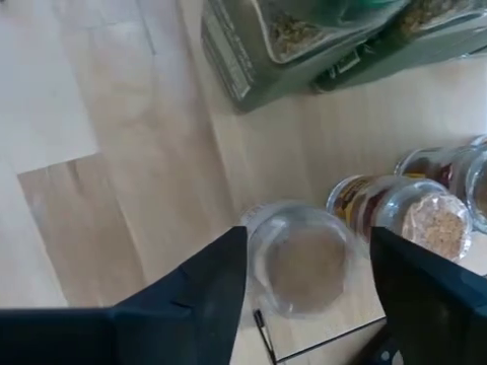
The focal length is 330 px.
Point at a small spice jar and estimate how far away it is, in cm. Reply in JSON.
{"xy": [405, 204], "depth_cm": 11.8}
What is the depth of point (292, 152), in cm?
16.5
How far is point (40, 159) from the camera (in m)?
0.177
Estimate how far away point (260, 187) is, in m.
0.162
